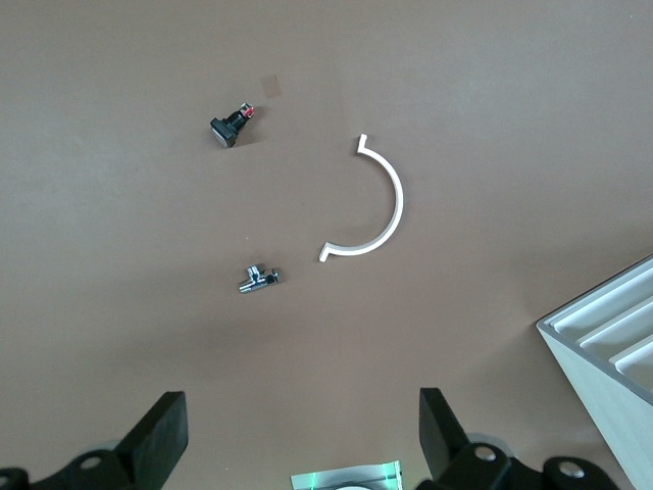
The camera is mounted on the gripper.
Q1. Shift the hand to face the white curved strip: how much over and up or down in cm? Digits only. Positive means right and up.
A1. +1.6, +2.3

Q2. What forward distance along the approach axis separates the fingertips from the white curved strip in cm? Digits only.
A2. 44.1

